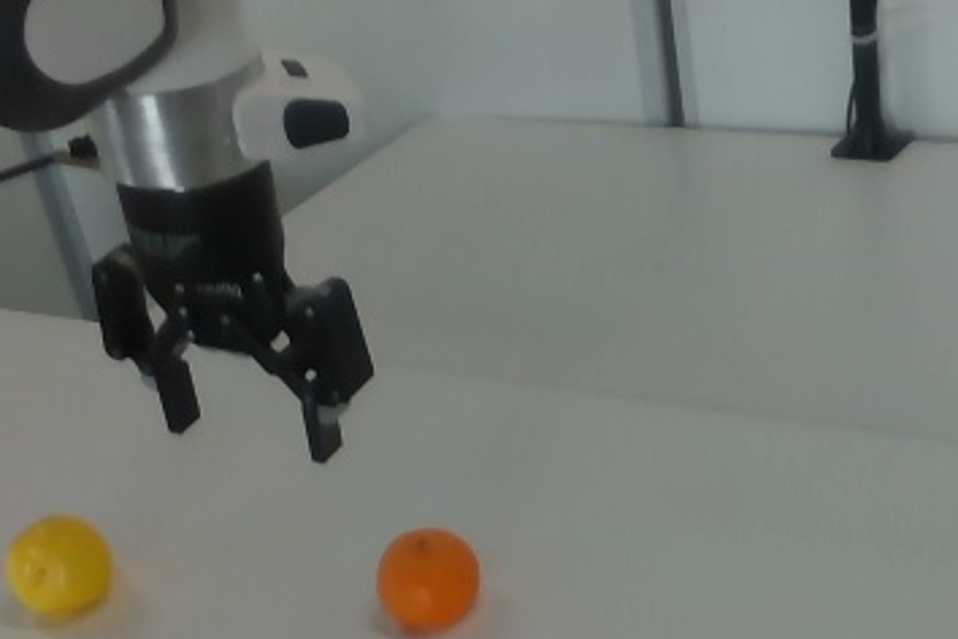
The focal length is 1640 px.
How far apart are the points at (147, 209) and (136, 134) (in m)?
0.044
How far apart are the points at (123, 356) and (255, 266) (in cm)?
12.3
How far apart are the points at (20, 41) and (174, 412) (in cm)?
29.1
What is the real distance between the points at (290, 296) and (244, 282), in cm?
2.4
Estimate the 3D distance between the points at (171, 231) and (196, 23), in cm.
10.5
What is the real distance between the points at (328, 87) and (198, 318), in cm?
14.6
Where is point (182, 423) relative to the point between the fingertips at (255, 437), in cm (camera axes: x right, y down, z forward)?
-4.3, -0.8, 0.8
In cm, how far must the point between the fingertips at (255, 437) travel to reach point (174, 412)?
4.7
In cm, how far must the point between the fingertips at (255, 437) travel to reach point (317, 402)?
6.9
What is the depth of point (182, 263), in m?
0.806
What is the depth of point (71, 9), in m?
0.665
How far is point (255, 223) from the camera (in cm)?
81.3
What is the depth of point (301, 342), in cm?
86.3
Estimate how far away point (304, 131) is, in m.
0.795
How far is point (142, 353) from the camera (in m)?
0.896
